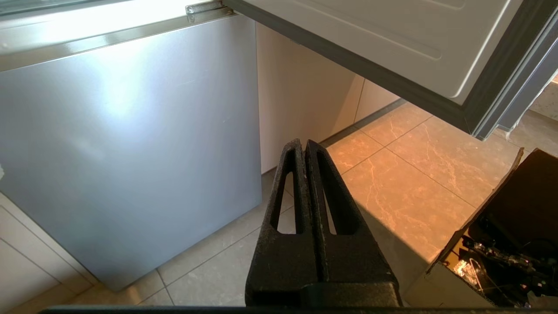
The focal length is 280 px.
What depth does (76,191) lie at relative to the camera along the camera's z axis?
64.2cm

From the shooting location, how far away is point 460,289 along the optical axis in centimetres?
67.8

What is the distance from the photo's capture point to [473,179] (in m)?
1.33

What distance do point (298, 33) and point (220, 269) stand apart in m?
0.86

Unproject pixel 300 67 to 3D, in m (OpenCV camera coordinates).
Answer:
(0.072, -0.307, 0.953)

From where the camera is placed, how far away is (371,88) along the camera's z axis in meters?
1.36

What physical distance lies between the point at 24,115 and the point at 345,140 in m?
1.30

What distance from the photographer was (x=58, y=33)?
0.52 metres

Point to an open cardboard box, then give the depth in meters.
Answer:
(501, 244), 1.035 meters

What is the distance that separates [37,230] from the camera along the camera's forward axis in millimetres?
732

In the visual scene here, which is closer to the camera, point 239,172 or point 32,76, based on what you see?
point 32,76

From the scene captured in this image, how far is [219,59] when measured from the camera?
68.1 centimetres

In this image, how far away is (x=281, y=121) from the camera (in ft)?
3.47

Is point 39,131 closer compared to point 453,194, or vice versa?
point 39,131

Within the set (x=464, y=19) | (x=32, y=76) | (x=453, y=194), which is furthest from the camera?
(x=453, y=194)

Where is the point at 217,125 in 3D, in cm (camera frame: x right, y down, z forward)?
(-17.5, -9.2, 79.5)

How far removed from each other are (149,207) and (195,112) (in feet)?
1.04

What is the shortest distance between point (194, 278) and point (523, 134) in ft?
6.11
